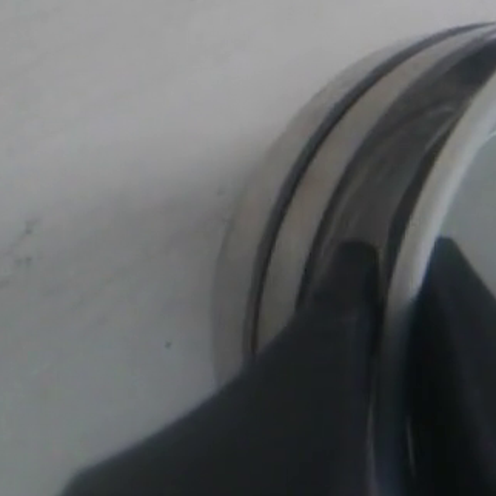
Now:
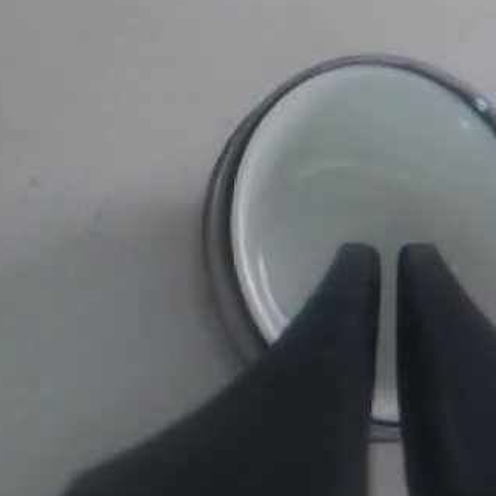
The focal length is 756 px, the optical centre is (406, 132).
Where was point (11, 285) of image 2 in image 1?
out of view
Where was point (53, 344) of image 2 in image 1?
out of view
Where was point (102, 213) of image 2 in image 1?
[8, 182]
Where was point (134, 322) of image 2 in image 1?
[85, 363]
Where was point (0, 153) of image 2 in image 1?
out of view
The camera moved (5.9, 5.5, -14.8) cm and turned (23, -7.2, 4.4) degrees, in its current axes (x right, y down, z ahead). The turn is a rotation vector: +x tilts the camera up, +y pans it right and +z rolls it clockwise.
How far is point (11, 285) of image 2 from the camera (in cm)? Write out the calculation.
Match in image 1: out of view, so can't triangulate
Estimated depth ≈ 29.3 cm
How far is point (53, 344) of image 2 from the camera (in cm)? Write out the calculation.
Match in image 1: out of view, so can't triangulate
Estimated depth ≈ 29.0 cm
